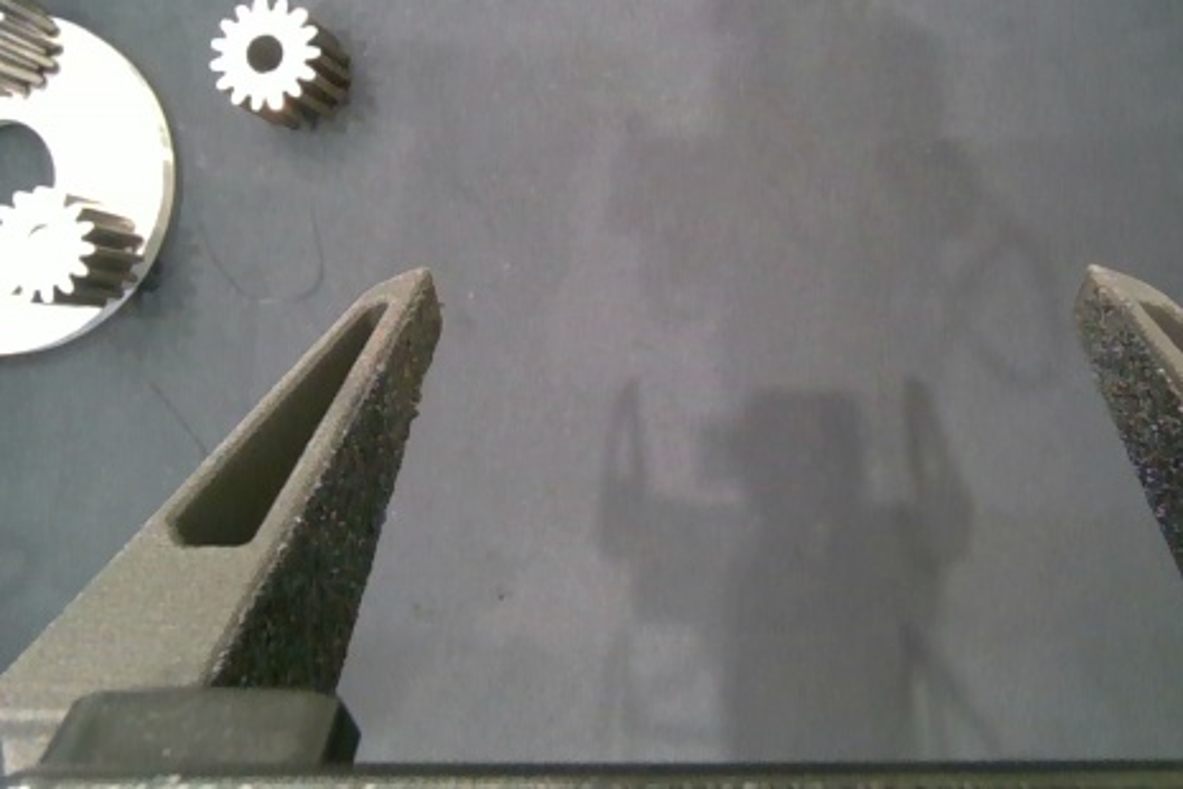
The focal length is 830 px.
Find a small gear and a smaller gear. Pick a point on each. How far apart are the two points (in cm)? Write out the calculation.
Small gear: at (281, 62), depth ≈ 30.0 cm
Smaller gear: at (67, 243), depth ≈ 29.2 cm
Difference in the image plane ≈ 9.9 cm
Depth difference = 30.0 − 29.2 = 0.8 cm
Total distance = √(difference in the image plane² + depth difference²) = √(9.9² + 0.8²) = 9.9 cm
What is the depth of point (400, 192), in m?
0.321
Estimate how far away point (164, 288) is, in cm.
32.7
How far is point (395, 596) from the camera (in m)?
0.311
